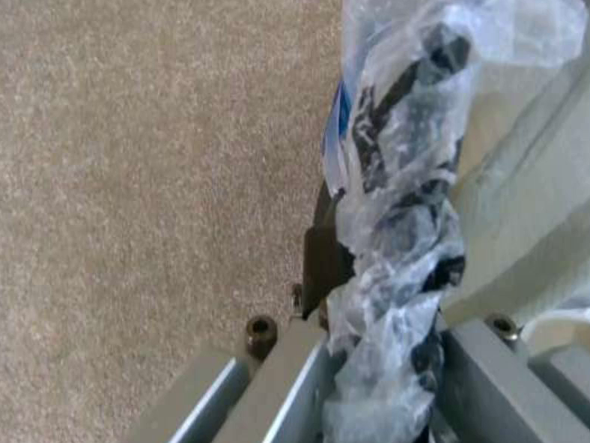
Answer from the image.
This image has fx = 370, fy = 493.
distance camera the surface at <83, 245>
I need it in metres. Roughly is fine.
0.31
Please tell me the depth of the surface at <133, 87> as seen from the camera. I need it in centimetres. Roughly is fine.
33
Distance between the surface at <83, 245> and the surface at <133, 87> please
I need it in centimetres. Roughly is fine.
11
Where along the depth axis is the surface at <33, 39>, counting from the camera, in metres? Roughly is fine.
0.34
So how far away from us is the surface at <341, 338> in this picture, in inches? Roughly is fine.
3
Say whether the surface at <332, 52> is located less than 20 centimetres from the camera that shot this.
no
